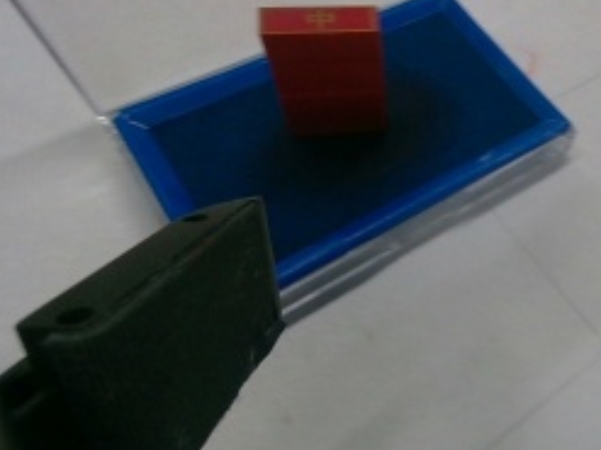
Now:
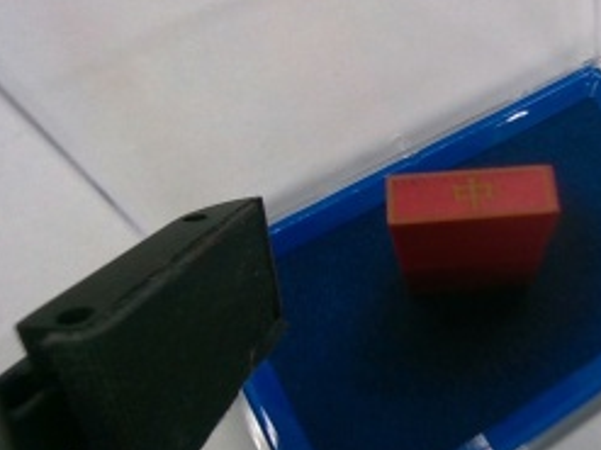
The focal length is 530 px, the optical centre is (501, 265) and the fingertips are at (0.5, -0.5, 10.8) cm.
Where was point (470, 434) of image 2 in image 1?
[337, 226]
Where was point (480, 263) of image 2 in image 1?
[340, 98]
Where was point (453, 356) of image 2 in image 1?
[326, 177]
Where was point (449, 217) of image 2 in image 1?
[302, 32]
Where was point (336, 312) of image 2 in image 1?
[233, 148]
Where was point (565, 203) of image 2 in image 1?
[418, 79]
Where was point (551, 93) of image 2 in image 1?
[409, 6]
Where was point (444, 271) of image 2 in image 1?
[313, 105]
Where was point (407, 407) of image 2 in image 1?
[288, 210]
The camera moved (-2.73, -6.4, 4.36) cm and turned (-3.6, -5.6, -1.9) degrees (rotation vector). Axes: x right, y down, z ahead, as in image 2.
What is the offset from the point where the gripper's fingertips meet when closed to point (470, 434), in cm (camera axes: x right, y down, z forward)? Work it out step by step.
Match in image 1: (337, 226)
Lens distortion: small
With the camera's turn undone = (337, 226) rotated by (3.6, 5.6, 1.9) degrees = (393, 189)
Shift in y = 189 - 434 = -245 px
Pixels from centre = 189 - 265 = -76 px
Depth = (focal length * move down - pixels from centre * move ahead) / shift = (530 * (-6.4) - (-76) * 4.36) / (-245) = (-3392 - (-331.36)) / (-245) = -3060.64 / (-245) = 12.5 cm
Right of the camera = (x - centre x) * depth / focal length = (470 - 501) * 12.5 / 530 = -0.7 cm
Down from the camera = (y - centre y) * depth / focal length = (434 - 265) * 12.5 / 530 = 4.0 cm
From the fingertips = (right, down, depth) - fingertips = (-0.7, 4.0, 12.5) - (0.5, -0.5, 10.8) = (-1.2, 4.5, 1.7) cm
Would closing now pinch that exact spot? no
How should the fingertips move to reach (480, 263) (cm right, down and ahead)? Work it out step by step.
Match in image 1: (340, 98)
Lens distortion: small
With the camera's turn undone = (340, 98) rotated by (3.6, 5.6, 1.9) degrees = (398, 61)
Shift in y = 61 - 263 = -202 px
Pixels from centre = 61 - 265 = -204 px
Depth = (focal length * move down - pixels from centre * move ahead) / shift = (530 * (-6.4) - (-204) * 4.36) / (-202) = (-3392 - (-889.44)) / (-202) = -2502.56 / (-202) = 12.4 cm
Right of the camera = (x - centre x) * depth / focal length = (480 - 501) * 12.4 / 530 = -0.5 cm
Down from the camera = (y - centre y) * depth / focal length = (263 - 265) * 12.4 / 530 = 0.0 cm
From the fingertips = (right, down, depth) - fingertips = (-0.5, 0.0, 12.4) - (0.5, -0.5, 10.8) = (-1.0, 0.5, 1.6) cm
Would closing now pinch that exact spot? maybe
